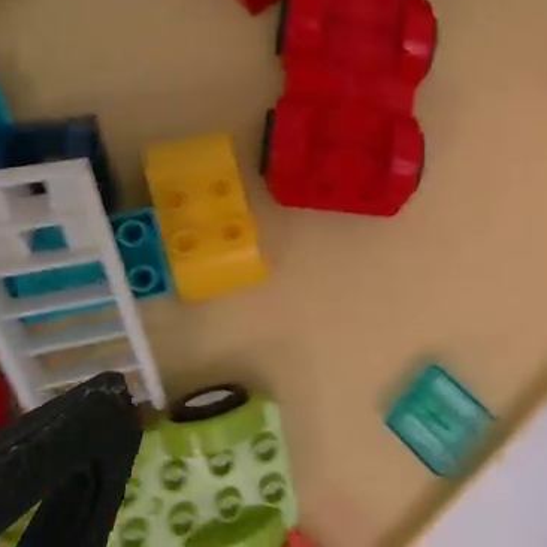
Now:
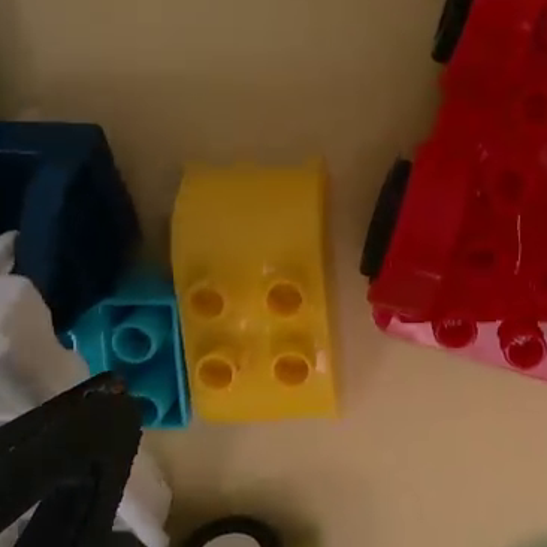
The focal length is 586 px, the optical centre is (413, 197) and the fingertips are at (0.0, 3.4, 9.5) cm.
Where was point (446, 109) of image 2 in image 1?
[286, 75]
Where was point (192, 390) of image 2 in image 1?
[170, 262]
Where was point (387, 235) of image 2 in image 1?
[268, 148]
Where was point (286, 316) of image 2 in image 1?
[224, 197]
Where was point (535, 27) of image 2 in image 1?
[322, 28]
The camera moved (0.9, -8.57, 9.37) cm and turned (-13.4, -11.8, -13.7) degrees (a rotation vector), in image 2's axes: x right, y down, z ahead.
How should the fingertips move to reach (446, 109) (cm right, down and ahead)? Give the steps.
Same point in image 1: (286, 75)
Lens distortion: small
With the camera's turn undone = (286, 75) rotated by (13.4, 11.8, 13.7) degrees = (454, -88)
Shift in y = -88 - 109 = -197 px
Pixels from centre = -88 - 197 = -285 px
Depth = (focal length * move down - pixels from centre * move ahead) / shift = (586 * (-8.57) - (-285) * 9.37) / (-197) = (-5022.02 - (-2670.45)) / (-197) = -2351.57 / (-197) = 11.9 cm
Right of the camera = (x - centre x) * depth / focal length = (446 - 413) * 11.9 / 586 = 0.7 cm
Down from the camera = (y - centre y) * depth / focal length = (109 - 197) * 11.9 / 586 = -1.8 cm
From the fingertips = (right, down, depth) - fingertips = (0.7, -1.8, 11.9) - (0.0, 3.4, 9.5) = (0.7, -5.2, 2.4) cm
Is that point where the fingertips would close? no
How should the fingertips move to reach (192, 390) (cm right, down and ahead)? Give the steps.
Same point in image 1: (170, 262)
Lens distortion: small
With the camera's turn undone = (170, 262) rotated by (13.4, 11.8, 13.7) degrees = (308, 83)
Shift in y = 83 - 390 = -307 px
Pixels from centre = 83 - 197 = -114 px
Depth = (focal length * move down - pixels from centre * move ahead) / shift = (586 * (-8.57) - (-114) * 9.37) / (-307) = (-5022.02 - (-1068.18)) / (-307) = -3953.84 / (-307) = 12.9 cm
Right of the camera = (x - centre x) * depth / focal length = (192 - 413) * 12.9 / 586 = -4.9 cm
Down from the camera = (y - centre y) * depth / focal length = (390 - 197) * 12.9 / 586 = 4.2 cm
From the fingertips = (right, down, depth) - fingertips = (-4.9, 4.2, 12.9) - (0.0, 3.4, 9.5) = (-4.9, 0.8, 3.4) cm
Is that point where the fingertips would close? no
